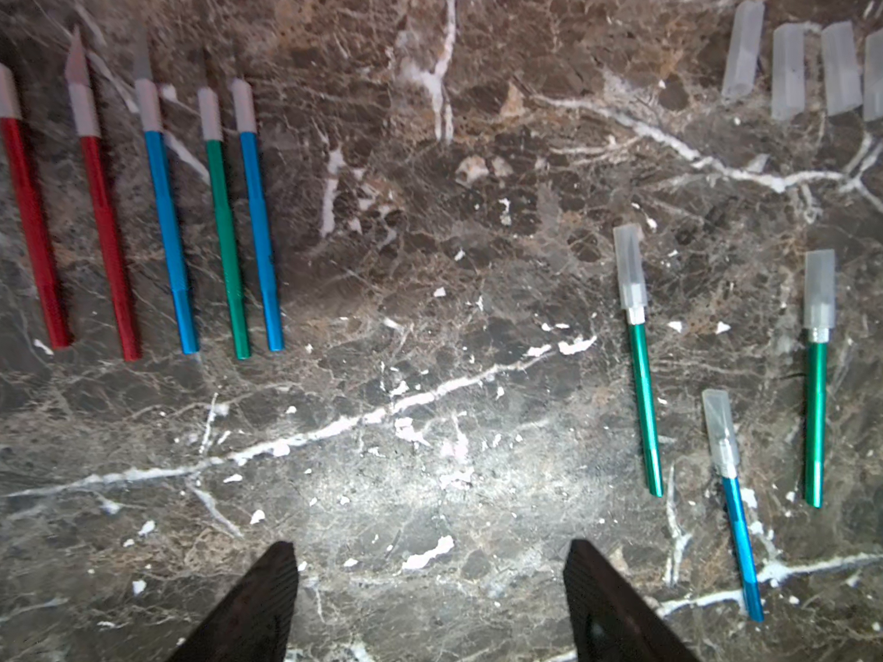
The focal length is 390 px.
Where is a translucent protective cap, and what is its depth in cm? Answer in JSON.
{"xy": [715, 399], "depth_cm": 21.5}
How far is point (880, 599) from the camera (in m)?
0.254
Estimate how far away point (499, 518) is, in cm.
22.0
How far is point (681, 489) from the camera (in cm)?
23.0
